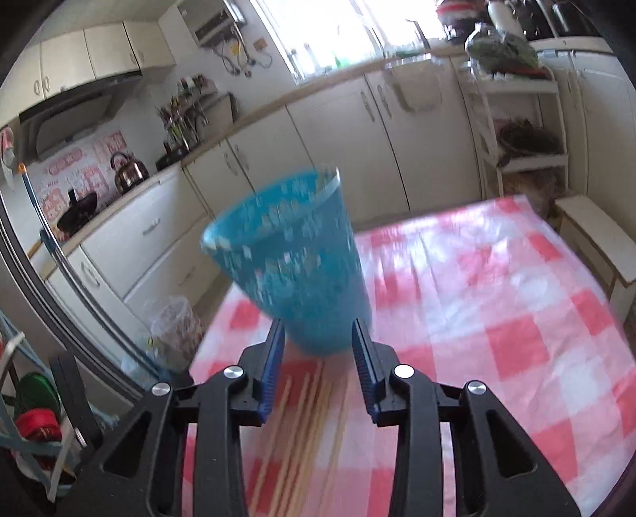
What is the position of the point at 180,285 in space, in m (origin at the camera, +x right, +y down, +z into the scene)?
(-0.733, 0.103, 1.156)

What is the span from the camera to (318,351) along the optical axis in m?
0.24

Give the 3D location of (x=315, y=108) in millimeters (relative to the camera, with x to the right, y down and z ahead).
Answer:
(-10, -673, 887)

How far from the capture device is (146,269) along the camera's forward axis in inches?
38.77

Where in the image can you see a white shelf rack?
(521,123)

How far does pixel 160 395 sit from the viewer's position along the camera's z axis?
0.06 metres

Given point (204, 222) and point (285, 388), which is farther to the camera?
point (204, 222)

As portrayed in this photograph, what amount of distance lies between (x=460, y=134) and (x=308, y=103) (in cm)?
65.9

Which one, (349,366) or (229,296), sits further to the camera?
(229,296)

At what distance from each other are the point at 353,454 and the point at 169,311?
41.08 inches

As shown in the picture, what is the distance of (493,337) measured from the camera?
17.6 cm

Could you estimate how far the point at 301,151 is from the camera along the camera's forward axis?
3.406 ft

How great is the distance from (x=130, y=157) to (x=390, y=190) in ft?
5.27

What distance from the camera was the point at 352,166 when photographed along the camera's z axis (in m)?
1.02

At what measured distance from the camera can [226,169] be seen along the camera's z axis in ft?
3.89

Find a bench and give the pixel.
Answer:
(596, 239)

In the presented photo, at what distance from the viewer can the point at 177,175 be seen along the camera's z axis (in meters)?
1.19

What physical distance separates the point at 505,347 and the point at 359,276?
157 millimetres

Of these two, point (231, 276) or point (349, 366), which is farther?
point (349, 366)
